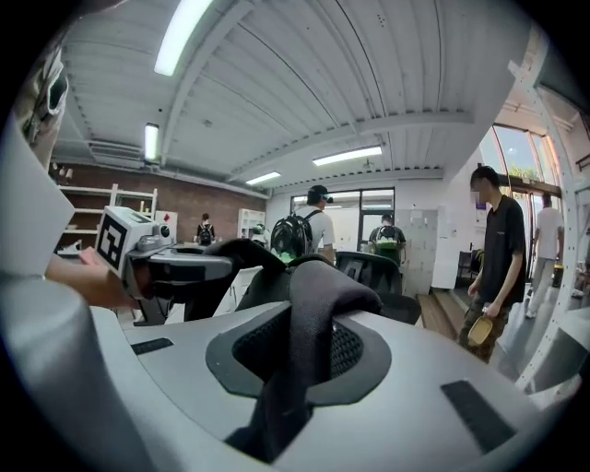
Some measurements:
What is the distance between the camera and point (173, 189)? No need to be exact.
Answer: About 315 cm from the camera.
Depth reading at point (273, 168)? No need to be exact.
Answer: About 368 cm.
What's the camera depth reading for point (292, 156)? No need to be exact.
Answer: The camera is 257 cm from point (292, 156).
